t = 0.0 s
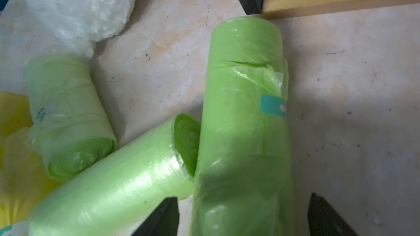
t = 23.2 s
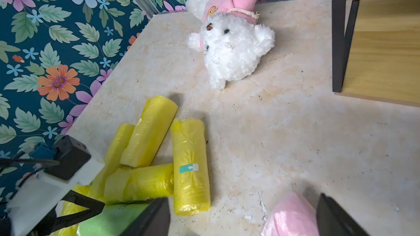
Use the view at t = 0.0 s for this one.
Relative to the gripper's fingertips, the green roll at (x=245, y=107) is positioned 0.1 centimeters left, 3.7 centimeters up and 2.7 centimeters forward.
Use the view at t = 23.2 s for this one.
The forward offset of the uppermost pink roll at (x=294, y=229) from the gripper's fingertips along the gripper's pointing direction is 6.7 centimeters.
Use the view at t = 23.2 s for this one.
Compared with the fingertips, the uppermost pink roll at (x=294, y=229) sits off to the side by 5.5 centimeters right.
